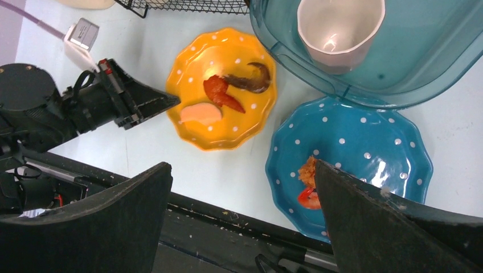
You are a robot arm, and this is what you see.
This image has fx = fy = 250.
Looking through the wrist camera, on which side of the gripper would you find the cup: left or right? right
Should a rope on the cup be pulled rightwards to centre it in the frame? no
